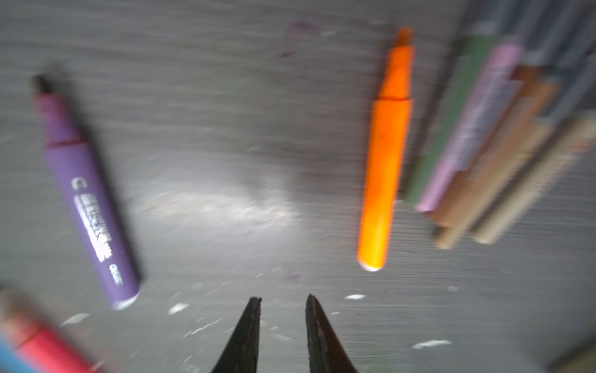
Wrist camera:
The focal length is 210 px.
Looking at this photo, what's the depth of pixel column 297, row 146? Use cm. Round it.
about 11 centimetres
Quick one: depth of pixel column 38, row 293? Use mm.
about 141 millimetres
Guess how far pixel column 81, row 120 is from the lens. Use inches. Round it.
about 4 inches
